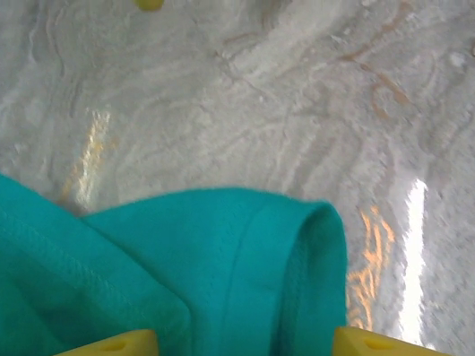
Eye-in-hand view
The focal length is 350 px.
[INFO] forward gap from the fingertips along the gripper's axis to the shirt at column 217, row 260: 24mm
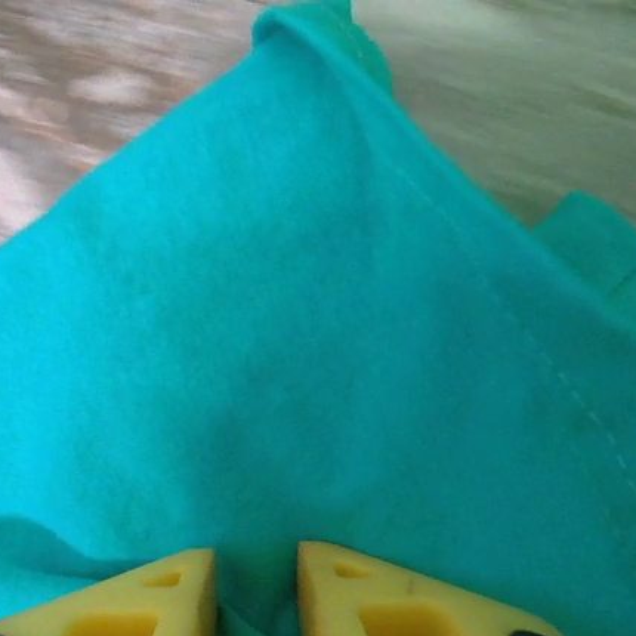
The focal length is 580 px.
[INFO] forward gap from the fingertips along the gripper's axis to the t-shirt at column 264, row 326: 30mm
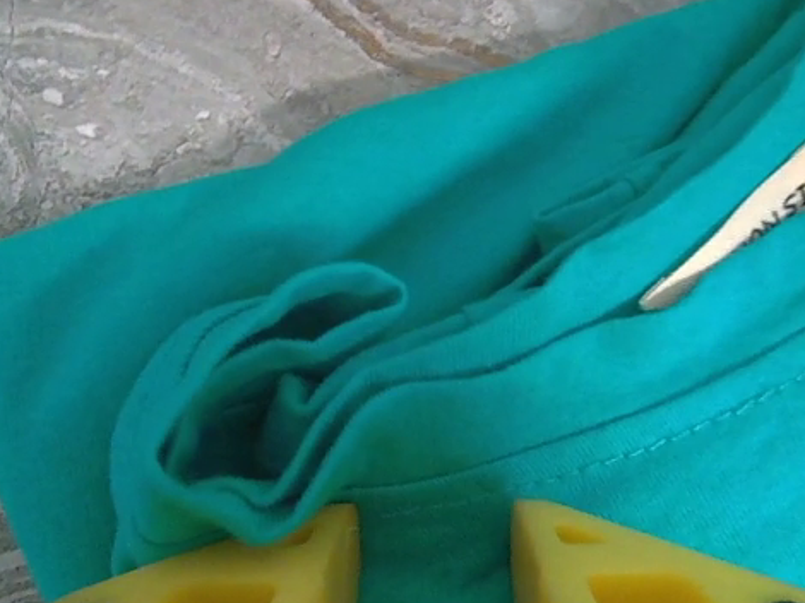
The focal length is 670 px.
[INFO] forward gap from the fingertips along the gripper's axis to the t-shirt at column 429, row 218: 29mm
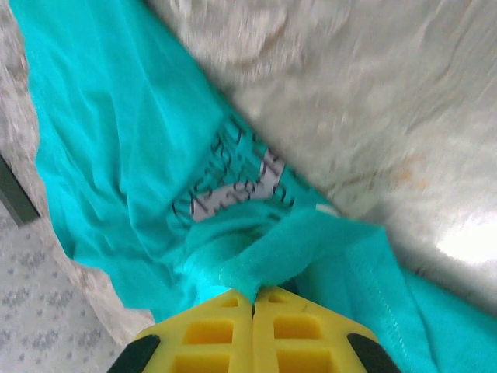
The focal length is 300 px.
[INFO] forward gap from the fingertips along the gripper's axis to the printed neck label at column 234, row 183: 92mm
